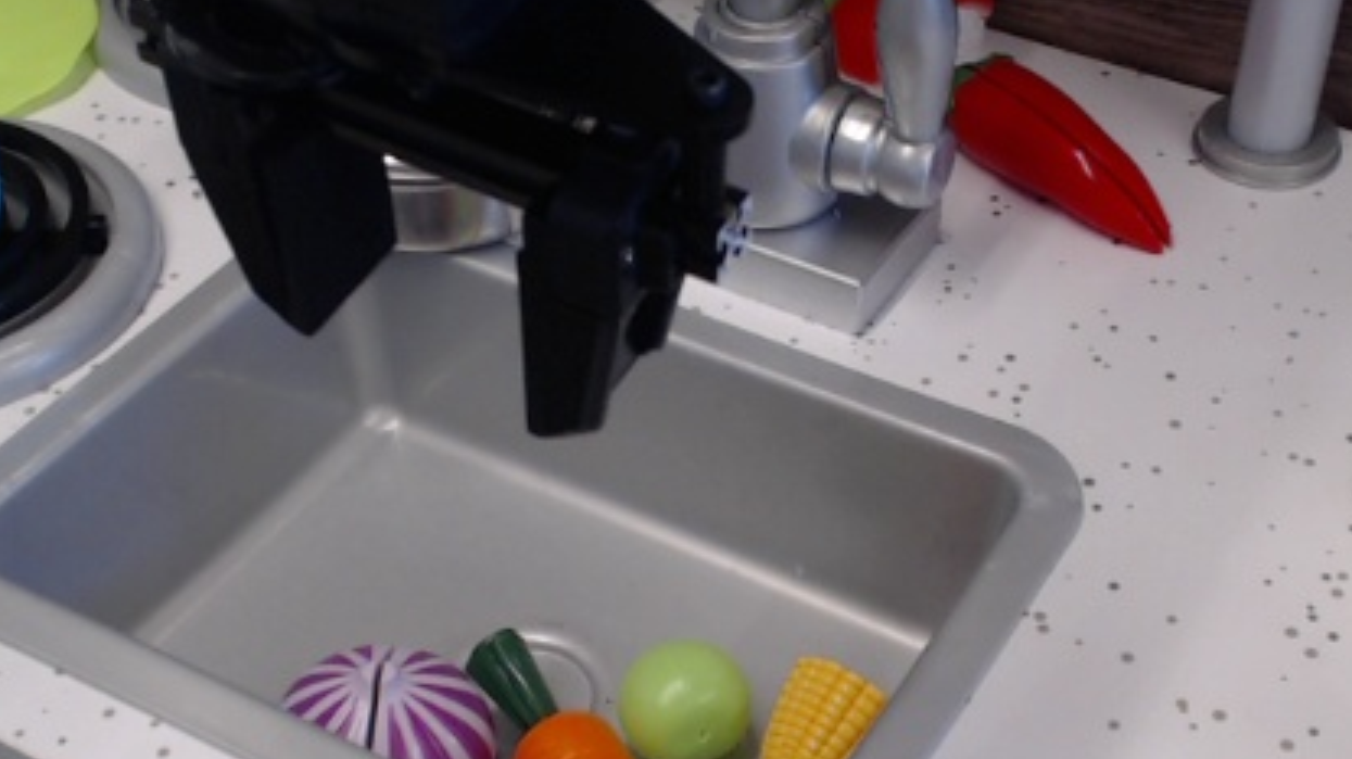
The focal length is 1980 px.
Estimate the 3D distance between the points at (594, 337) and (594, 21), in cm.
4.4
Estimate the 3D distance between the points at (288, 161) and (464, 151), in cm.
3.7
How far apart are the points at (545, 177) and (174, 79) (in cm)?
5.8
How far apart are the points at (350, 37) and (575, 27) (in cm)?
3.0
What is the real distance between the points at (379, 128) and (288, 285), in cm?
4.0
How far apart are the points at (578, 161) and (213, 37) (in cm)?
6.0
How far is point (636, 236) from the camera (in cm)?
27.5
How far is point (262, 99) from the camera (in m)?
0.291
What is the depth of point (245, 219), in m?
0.304
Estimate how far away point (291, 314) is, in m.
0.320
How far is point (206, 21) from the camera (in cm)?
28.8
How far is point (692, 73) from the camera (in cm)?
26.1
